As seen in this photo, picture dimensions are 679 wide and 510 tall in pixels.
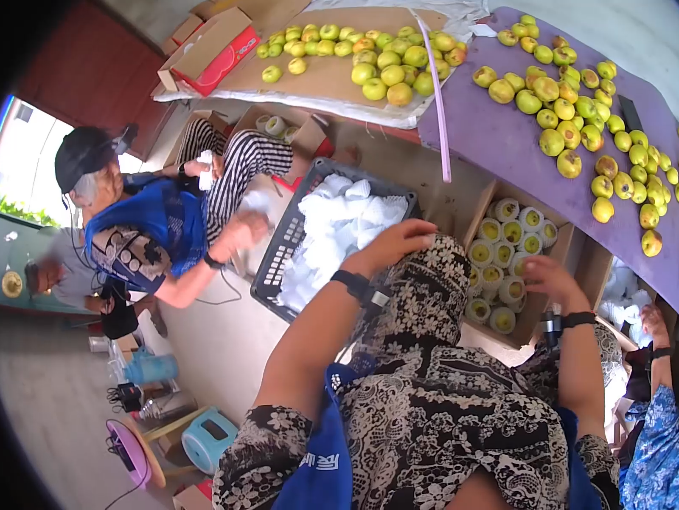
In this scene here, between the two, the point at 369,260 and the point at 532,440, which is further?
the point at 369,260

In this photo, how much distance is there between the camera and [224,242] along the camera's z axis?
24.04 inches

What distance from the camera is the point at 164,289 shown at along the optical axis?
0.602m

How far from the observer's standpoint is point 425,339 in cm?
41.4

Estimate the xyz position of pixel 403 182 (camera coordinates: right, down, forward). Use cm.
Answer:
(24.0, -27.7, 94.5)

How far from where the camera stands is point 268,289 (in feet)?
2.725

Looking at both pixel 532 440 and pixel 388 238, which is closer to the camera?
pixel 532 440

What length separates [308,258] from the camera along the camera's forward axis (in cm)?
87.0

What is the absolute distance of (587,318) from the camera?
29.3cm

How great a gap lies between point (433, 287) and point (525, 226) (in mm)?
476

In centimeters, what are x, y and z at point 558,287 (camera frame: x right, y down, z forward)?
(41.2, 5.8, 36.2)

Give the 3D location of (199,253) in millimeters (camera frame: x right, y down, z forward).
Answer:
(-466, -10, 773)

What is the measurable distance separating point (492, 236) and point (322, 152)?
2.361 feet

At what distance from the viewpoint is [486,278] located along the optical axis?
2.221ft

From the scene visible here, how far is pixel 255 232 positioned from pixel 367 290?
345 millimetres

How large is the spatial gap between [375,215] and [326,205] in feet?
0.533

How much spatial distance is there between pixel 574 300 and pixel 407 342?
0.329m

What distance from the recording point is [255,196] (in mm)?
663

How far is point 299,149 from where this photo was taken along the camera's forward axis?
93.3 cm

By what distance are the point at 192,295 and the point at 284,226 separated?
1.131 feet
